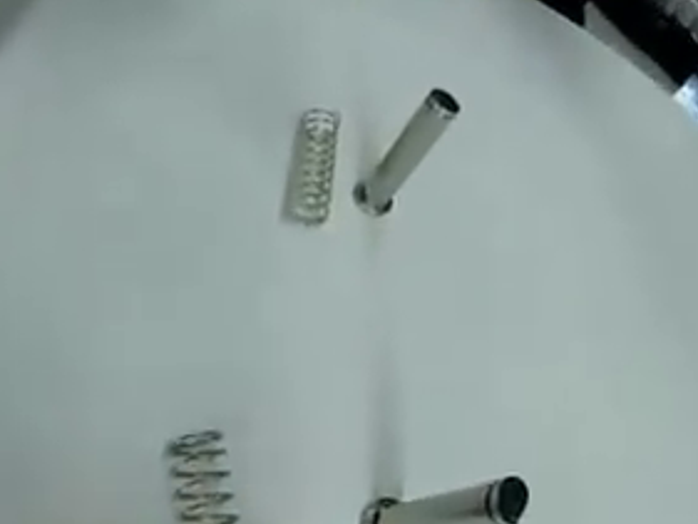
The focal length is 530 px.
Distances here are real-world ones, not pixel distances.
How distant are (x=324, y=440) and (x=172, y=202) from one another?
9.3 centimetres

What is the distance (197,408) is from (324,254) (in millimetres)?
73

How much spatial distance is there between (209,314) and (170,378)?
25 mm

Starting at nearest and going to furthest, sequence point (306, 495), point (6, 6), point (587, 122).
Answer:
point (306, 495)
point (6, 6)
point (587, 122)

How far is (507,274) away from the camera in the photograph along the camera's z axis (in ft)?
0.75

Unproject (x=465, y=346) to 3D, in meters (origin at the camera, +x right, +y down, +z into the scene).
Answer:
(0.045, 0.030, 0.195)

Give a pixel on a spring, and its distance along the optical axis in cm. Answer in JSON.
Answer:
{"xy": [204, 500], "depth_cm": 12.5}

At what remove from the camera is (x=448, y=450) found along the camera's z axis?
16.8cm

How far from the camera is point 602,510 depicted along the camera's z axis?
0.619 feet

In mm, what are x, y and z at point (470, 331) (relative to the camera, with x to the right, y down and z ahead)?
(48, 25, 200)

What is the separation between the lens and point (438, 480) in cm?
16.1

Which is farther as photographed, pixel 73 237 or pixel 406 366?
pixel 406 366

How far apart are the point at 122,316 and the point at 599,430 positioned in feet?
0.66

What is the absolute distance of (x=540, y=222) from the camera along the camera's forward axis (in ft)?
0.86

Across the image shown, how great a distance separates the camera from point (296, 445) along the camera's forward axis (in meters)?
0.14

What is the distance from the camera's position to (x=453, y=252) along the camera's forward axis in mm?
218

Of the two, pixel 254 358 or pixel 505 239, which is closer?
pixel 254 358

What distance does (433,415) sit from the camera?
173 millimetres
